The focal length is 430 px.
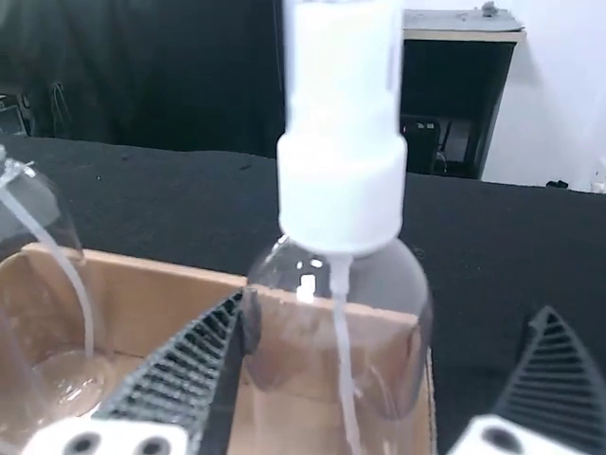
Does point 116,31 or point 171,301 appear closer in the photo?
point 171,301

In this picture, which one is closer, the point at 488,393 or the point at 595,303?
the point at 488,393

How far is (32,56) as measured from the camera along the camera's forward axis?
51.4 cm

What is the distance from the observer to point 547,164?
1391 mm

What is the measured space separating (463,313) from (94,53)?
1.671ft

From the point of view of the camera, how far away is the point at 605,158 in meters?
1.313

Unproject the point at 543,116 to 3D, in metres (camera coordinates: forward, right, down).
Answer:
(1.332, 0.756, -0.326)

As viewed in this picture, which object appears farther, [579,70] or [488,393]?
[579,70]

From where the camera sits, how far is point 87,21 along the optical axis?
49.4cm

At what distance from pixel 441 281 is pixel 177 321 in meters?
0.127

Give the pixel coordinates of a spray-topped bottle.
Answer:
(331, 181)

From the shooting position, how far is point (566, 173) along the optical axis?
1.381m

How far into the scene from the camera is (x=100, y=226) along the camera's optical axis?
0.820ft

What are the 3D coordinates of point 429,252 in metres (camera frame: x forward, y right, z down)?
(0.231, 0.070, 0.016)

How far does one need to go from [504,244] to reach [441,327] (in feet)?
0.248

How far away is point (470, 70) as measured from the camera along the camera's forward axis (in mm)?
1316

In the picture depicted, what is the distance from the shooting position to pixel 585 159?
4.398 ft

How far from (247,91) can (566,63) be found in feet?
3.722
